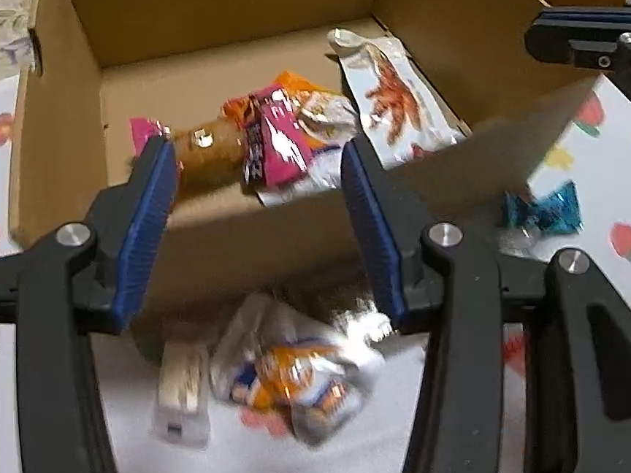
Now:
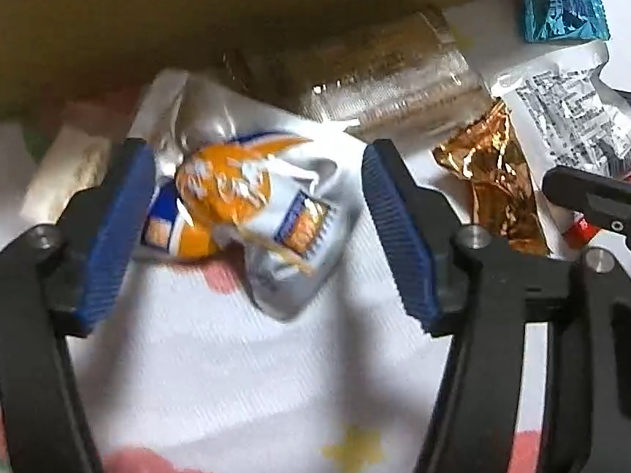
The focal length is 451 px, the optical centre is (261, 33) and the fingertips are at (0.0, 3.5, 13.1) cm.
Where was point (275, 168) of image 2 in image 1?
[317, 364]
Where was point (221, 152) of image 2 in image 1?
[284, 350]
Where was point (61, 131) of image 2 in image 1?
[171, 345]
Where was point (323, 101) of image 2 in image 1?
[349, 320]
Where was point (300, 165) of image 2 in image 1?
[333, 362]
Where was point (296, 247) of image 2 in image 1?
[324, 410]
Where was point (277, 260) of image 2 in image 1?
[311, 417]
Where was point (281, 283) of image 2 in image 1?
[312, 429]
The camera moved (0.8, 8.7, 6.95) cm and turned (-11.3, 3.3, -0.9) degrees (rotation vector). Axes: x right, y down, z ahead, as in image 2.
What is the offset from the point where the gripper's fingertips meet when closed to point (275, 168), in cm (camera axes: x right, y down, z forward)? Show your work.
In image 1: (317, 364)
Lens distortion: too large to triangulate
Depth ≈ 13.1 cm
Right of the camera ≈ 0.4 cm
Down from the camera ≈ 4.1 cm
From the fingertips = (right, down, depth) - fingertips = (0.4, 4.1, 13.1) - (0.0, 3.5, 13.1) = (0.4, 0.6, 0.0) cm
Would closing now pinch that exact spot? yes
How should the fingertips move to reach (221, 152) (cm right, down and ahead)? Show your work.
In image 1: (284, 350)
Lens distortion: too large to triangulate
Depth ≈ 13.2 cm
Right of the camera = (x - centre x) · depth / focal length = (221 - 261) · 13.2 / 451 = -1.2 cm
Down from the camera = (y - centre y) · depth / focal length = (152 - 33) · 13.2 / 451 = 3.5 cm
From the fingertips = (right, down, depth) - fingertips = (-1.2, 3.5, 13.2) - (0.0, 3.5, 13.1) = (-1.2, 0.0, 0.1) cm
Would closing now pinch that exact spot? yes
